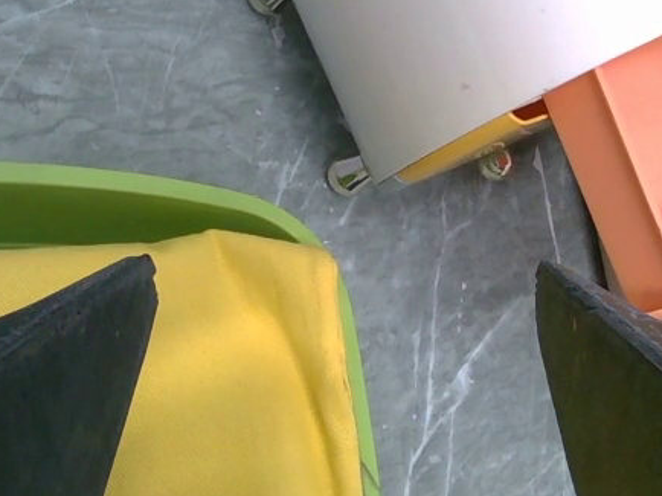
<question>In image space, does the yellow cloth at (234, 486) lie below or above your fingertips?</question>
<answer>below</answer>
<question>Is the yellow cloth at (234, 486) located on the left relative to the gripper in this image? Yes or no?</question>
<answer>yes</answer>
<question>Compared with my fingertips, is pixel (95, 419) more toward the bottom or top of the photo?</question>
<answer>bottom</answer>
